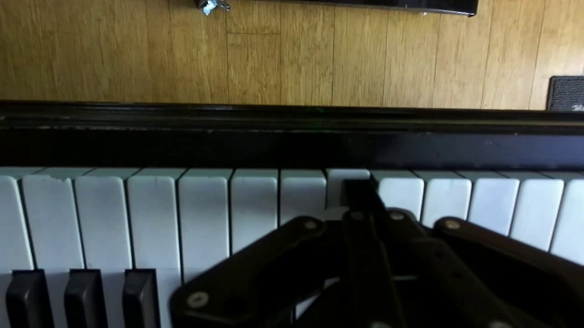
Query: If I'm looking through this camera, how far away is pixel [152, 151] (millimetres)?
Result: 170 mm
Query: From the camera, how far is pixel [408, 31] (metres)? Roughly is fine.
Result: 0.85 m
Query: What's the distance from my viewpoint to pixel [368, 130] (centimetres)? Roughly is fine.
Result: 18 cm
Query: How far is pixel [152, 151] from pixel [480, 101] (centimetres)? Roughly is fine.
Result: 95 cm
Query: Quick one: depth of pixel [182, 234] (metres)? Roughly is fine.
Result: 0.16 m
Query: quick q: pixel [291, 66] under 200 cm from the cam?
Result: yes
